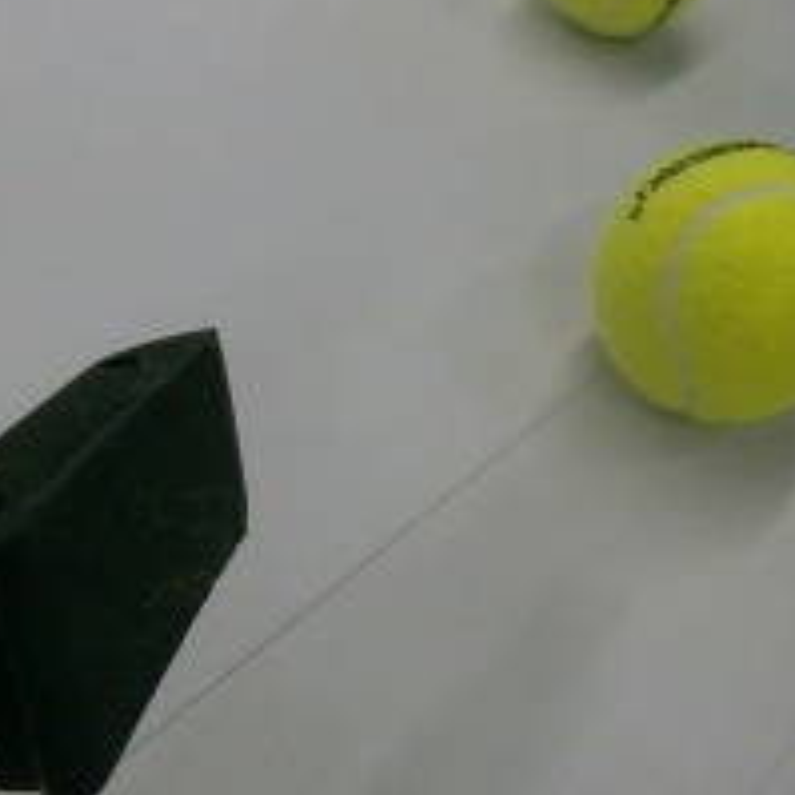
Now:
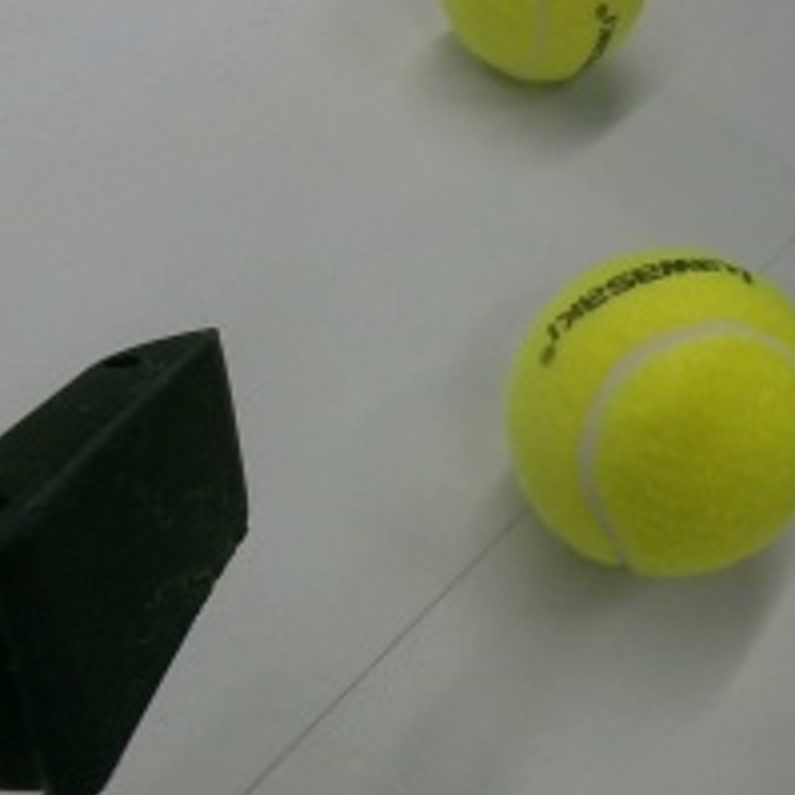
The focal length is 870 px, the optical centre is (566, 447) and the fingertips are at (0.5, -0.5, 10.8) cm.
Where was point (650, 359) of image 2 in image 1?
[725, 210]
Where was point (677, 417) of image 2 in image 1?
[747, 256]
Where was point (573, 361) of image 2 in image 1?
[658, 213]
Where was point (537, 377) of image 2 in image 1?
[626, 230]
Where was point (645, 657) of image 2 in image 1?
[699, 494]
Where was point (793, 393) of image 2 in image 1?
out of view
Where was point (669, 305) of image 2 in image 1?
[742, 169]
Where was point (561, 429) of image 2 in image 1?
[646, 269]
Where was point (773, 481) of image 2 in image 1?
out of view
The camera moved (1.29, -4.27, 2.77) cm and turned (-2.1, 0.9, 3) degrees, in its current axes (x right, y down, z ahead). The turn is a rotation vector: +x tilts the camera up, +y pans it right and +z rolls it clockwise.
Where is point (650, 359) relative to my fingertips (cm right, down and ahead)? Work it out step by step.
Match in image 1: (725, 210)
Lens distortion: small
Without the rotation = (725, 210) rotated by (2.1, -0.9, -3) degrees = (699, 168)
Shift in y = 168 - 359 = -191 px
Pixels from centre = 168 - 447 = -279 px
Depth = (focal length × move down - pixels from centre × move ahead) / shift = (870 × (-4.27) - (-279) × 2.77) / (-191) = (-3714.9 - (-772.83)) / (-191) = -2942.07 / (-191) = 15.4 cm
Right of the camera = (x - centre x) × depth / focal length = (650 - 566) × 15.4 / 870 = 1.5 cm
Down from the camera = (y - centre y) × depth / focal length = (359 - 447) × 15.4 / 870 = -1.6 cm
Offset = (right, down, depth) - fingertips = (1.5, -1.6, 15.4) - (0.5, -0.5, 10.8) = (1.0, -1.1, 4.6) cm
Would closing now pinch that exact spot? no
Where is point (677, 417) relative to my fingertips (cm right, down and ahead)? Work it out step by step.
Match in image 1: (747, 256)
Lens distortion: small
Without the rotation = (747, 256) rotated by (2.1, -0.9, -3) degrees = (723, 214)
Shift in y = 214 - 417 = -203 px
Pixels from centre = 214 - 447 = -233 px
Depth = (focal length × move down - pixels from centre × move ahead) / shift = (870 × (-4.27) - (-233) × 2.77) / (-203) = (-3714.9 - (-645.41)) / (-203) = -3069.49 / (-203) = 15.1 cm
Right of the camera = (x - centre x) × depth / focal length = (677 - 566) × 15.1 / 870 = 1.9 cm
Down from the camera = (y - centre y) × depth / focal length = (417 - 447) × 15.1 / 870 = -0.5 cm
Offset = (right, down, depth) - fingertips = (1.9, -0.5, 15.1) - (0.5, -0.5, 10.8) = (1.4, 0.0, 4.3) cm
Would closing now pinch that exact spot? no
